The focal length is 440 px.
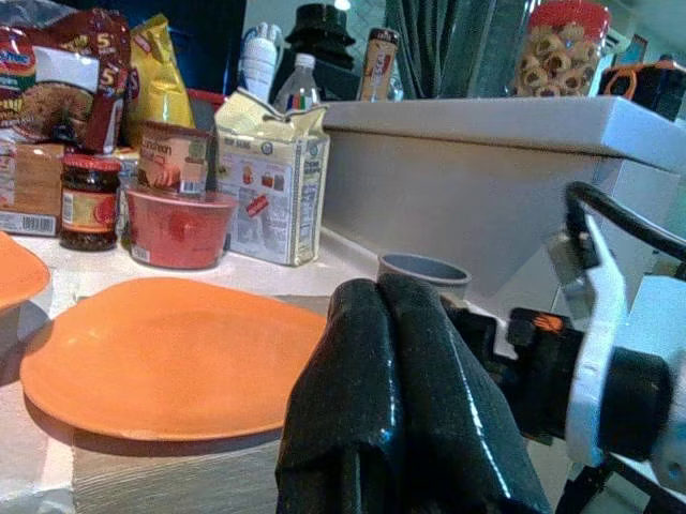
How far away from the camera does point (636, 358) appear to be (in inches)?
7.23

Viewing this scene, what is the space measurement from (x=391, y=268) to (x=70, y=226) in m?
0.373

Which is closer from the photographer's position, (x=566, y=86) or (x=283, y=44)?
(x=566, y=86)

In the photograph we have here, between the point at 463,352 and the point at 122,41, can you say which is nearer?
the point at 463,352

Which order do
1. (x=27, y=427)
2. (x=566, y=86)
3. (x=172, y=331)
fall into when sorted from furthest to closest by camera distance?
(x=566, y=86), (x=172, y=331), (x=27, y=427)

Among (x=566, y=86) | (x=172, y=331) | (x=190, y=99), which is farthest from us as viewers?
(x=190, y=99)

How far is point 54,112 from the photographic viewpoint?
493 mm

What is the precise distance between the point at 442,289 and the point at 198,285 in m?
0.224

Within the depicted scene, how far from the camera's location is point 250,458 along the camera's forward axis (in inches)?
9.42

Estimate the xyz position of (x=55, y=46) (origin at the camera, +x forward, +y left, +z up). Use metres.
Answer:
(0.478, 0.319, 0.230)

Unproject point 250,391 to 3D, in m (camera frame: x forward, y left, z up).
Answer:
(0.266, 0.059, -0.082)

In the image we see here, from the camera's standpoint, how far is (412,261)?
0.414m

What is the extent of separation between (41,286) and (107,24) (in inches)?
15.14

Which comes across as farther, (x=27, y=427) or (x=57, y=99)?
(x=57, y=99)

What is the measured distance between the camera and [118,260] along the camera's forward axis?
0.495 m

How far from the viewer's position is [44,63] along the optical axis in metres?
0.472

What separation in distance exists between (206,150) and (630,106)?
0.427 meters

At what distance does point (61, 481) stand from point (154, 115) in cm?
47.2

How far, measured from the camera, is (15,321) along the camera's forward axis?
12.03 inches

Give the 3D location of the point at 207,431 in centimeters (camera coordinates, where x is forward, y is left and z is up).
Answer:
(22.7, 7.3, -9.1)

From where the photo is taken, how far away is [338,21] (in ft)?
2.798

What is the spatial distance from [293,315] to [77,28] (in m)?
0.416

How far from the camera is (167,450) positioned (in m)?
0.222
